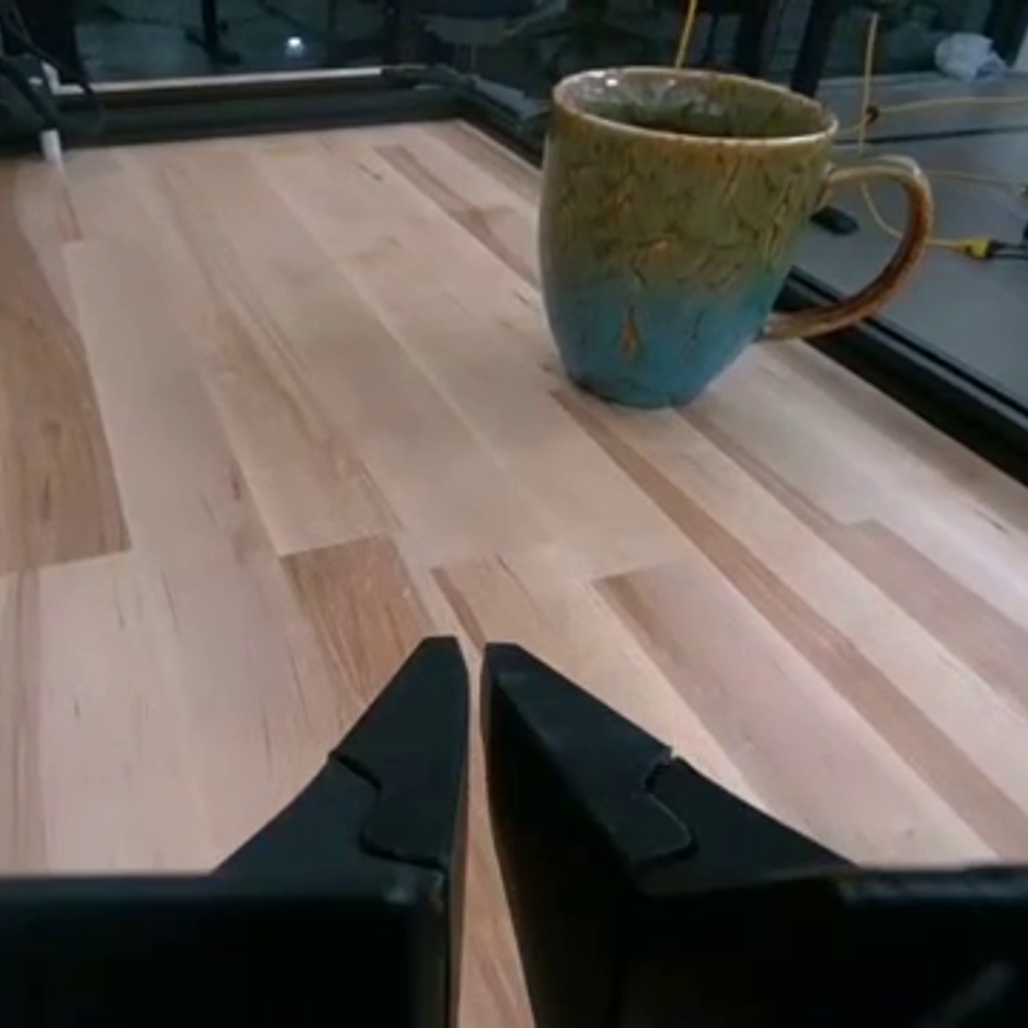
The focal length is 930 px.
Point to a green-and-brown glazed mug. [695, 229]
